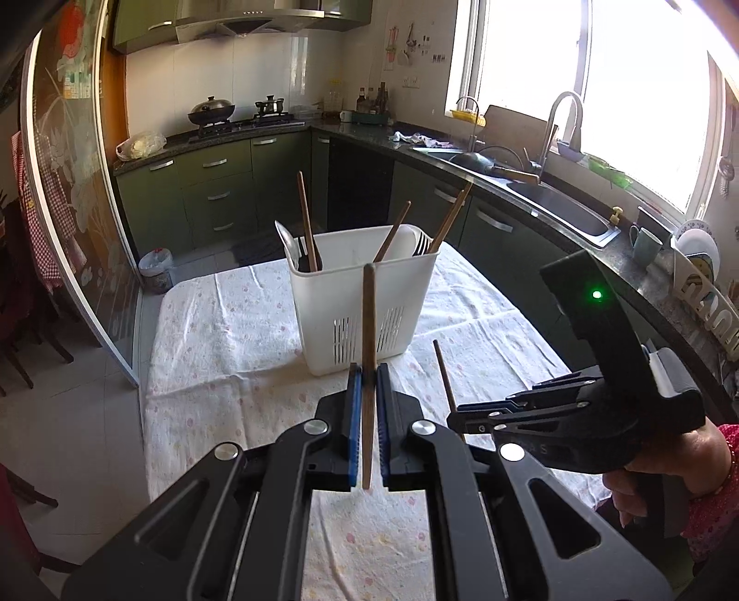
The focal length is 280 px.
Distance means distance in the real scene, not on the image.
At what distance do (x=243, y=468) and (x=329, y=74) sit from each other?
263.8 cm

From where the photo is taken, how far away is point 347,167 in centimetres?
137.6

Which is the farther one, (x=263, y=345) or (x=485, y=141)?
(x=485, y=141)

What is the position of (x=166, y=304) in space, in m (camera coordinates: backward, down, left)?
(-0.410, 0.003, 0.351)

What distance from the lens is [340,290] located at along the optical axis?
0.839 feet

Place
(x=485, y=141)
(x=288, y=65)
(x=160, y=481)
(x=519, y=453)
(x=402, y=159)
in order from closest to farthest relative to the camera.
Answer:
(x=519, y=453), (x=160, y=481), (x=402, y=159), (x=485, y=141), (x=288, y=65)

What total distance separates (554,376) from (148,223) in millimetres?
2032

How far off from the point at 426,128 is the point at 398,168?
2.532 ft

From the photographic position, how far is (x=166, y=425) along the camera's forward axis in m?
0.258

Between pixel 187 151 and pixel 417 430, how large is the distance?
1.827 meters

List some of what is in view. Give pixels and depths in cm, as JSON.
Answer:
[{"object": "white caddy", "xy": [331, 300], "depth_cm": 26.1}]

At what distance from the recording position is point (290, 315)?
1.366 feet

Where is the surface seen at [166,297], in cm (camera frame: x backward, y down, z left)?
(-42.2, -1.1, 36.2)

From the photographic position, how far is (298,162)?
5.593 feet

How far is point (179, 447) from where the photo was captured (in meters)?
0.243

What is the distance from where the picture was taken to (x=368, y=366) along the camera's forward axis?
12.1 centimetres

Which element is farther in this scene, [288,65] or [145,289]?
[288,65]

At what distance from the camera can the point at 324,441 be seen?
0.077m
